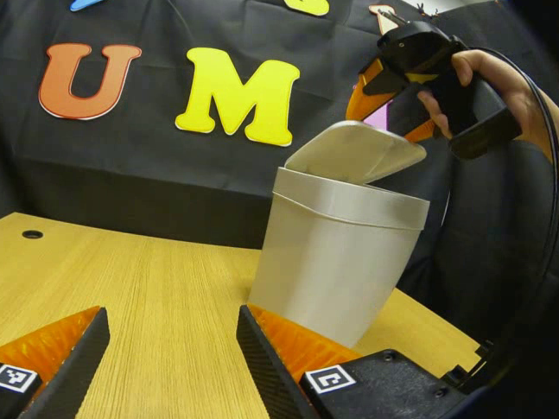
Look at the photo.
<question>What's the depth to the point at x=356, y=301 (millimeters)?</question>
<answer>roughly 337 millimeters</answer>
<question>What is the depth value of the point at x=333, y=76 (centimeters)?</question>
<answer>roughly 79.5 centimeters</answer>
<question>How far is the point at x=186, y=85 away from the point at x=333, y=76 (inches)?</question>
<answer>roughly 18.4 inches</answer>
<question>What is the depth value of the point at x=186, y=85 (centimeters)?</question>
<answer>roughly 64.8 centimeters</answer>
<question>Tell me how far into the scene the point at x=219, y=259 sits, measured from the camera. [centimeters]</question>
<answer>roughly 63.5 centimeters</answer>
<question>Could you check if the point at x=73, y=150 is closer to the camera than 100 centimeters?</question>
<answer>yes</answer>
